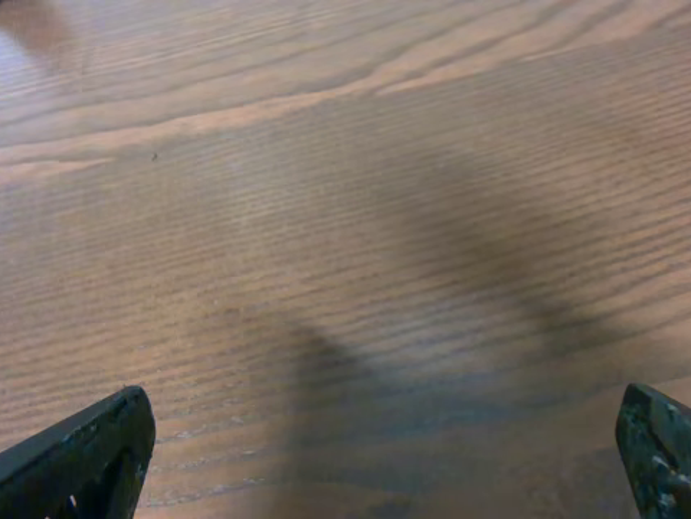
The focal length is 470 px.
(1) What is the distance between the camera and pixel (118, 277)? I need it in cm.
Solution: 20.6 centimeters
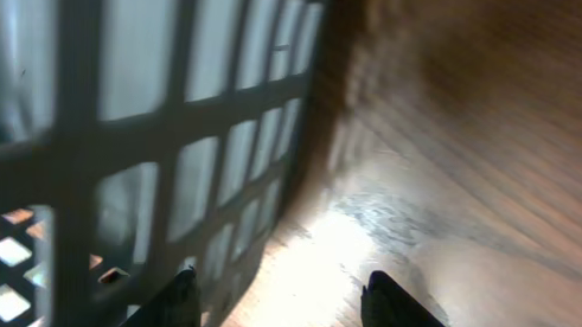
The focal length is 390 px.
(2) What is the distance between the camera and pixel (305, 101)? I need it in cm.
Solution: 18.5 centimeters
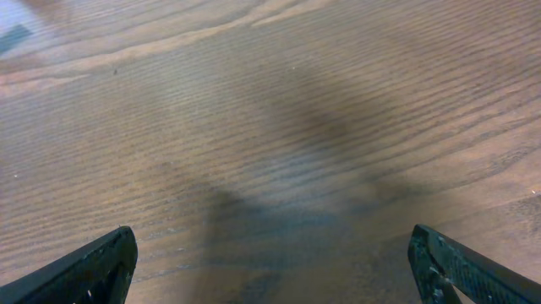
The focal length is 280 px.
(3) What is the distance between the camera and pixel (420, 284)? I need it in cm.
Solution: 9.0 centimeters
